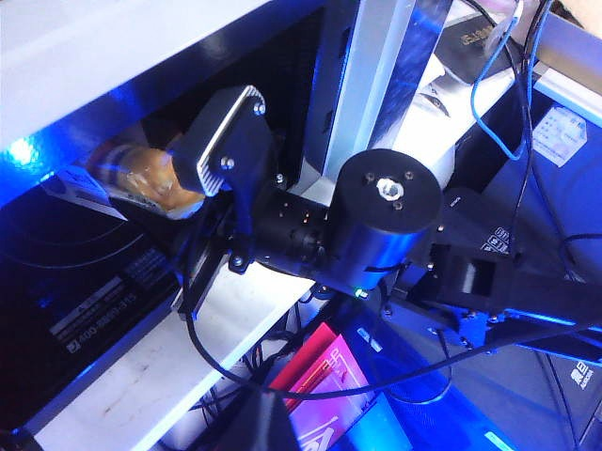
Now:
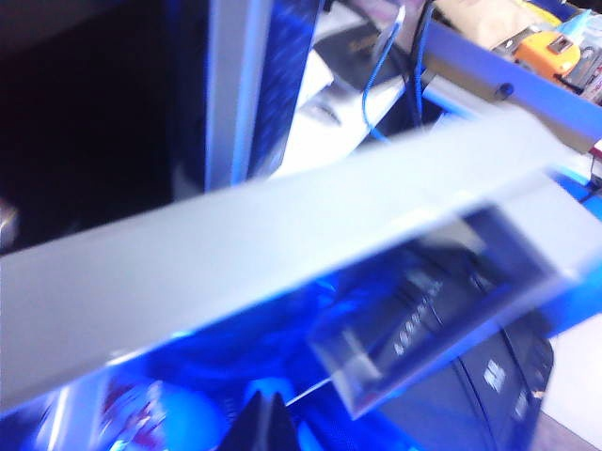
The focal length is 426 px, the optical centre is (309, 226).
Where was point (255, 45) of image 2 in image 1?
[391, 49]
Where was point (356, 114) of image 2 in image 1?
[464, 106]
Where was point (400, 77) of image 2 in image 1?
[511, 69]
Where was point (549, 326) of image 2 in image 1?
out of view
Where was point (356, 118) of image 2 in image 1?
[463, 110]
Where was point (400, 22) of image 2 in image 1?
[518, 15]
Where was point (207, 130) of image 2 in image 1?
[334, 121]
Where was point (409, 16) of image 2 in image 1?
[526, 7]
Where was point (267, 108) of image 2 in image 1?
[390, 103]
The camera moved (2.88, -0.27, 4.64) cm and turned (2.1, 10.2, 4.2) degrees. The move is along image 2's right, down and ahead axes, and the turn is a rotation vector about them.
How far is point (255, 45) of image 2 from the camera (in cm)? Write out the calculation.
Same point in image 1: (391, 49)
Lens distortion: small
With the camera's turn undone = (391, 49) rotated by (-2.1, -10.2, -4.2) degrees = (301, 67)
Parallax in x = 301 − 255 = 46 px
Pixels from centre = 301 − 309 = -8 px
Depth = (focal length × move right − pixels from centre × move ahead) / parallax = (426 × 2.88 − (-8) × 4.64) / 46 = (1226.88 − (-37.12)) / 46 = 1264 / 46 = 27.5 cm
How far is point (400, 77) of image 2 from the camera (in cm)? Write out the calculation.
Same point in image 1: (511, 69)
Lens distortion: small
With the camera's turn undone = (511, 69) rotated by (-2.1, -10.2, -4.2) degrees = (412, 85)
Parallax in x = 412 − 400 = 12 px
Pixels from centre = 412 − 309 = 103 px
Depth = (focal length × move right − pixels from centre × move ahead) / parallax = (426 × 2.88 − 103 × 4.64) / 12 = (1226.88 − 477.92) / 12 = 748.96 / 12 = 62.4 cm
